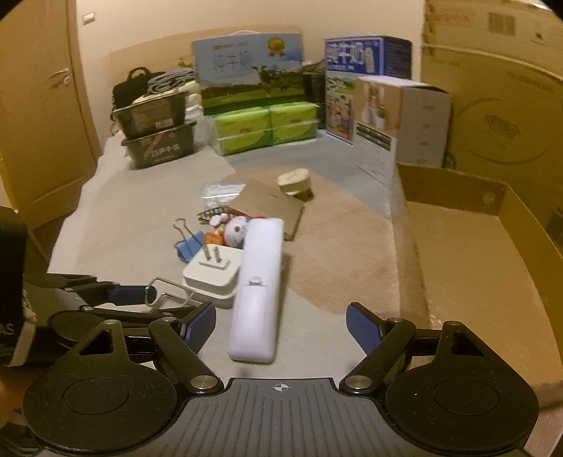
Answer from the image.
quick q: the white remote @ x=258, y=285 farther from cam than the big cardboard box @ x=468, y=253? no
what's the real distance the big cardboard box @ x=468, y=253 to the white remote @ x=258, y=285
[cm] It comes to 26.8 centimeters.
depth check: the point at x=276, y=301 vs the point at x=183, y=26, which is farther The point at x=183, y=26 is deeper.
Tell me which of the point at x=398, y=170 and the point at x=372, y=249 sits nearer to the lens. The point at x=372, y=249 is closer.
Not the pixel distance, the real one: how far is the point at x=276, y=301 from the point at x=398, y=170 (cm)? Around 26.9 centimeters, point to point.
Tell me the distance between the camera and the point at x=233, y=63. [cm] 50.8 centimeters.
Tell me whether the point at x=462, y=223 is closer to the camera than the point at x=327, y=317. no
Distance between the point at x=372, y=249 and the point at x=327, y=317 please
[cm] Roughly 11.3 centimeters.
